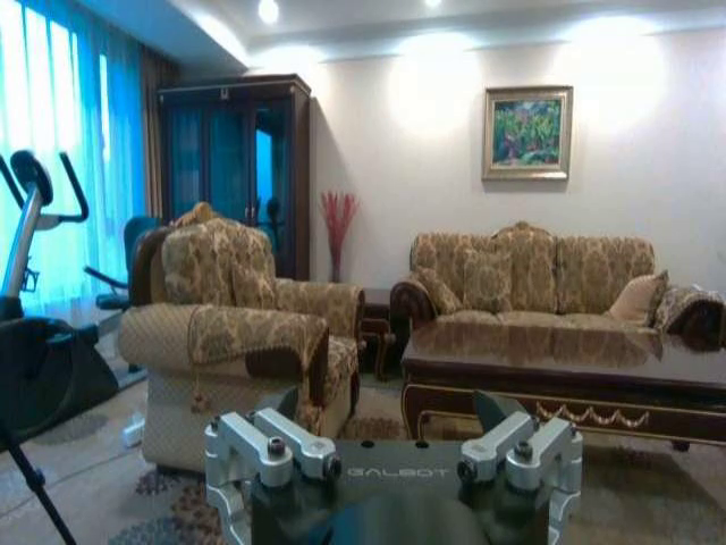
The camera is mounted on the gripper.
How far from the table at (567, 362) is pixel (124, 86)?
426 centimetres
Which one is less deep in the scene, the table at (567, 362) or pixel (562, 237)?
the table at (567, 362)
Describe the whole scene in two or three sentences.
This is a living room with ornate patterned seating, a dark glossy coffee table and a tall dark cabinet near a curtained window. An exercise bike stands on the left, and a painting hangs on the pale wall above the sofa. A robot gripper is visible at the bottom of the view.
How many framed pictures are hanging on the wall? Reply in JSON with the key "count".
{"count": 1}
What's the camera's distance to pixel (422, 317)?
288 centimetres
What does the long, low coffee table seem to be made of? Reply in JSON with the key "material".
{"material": "wood"}
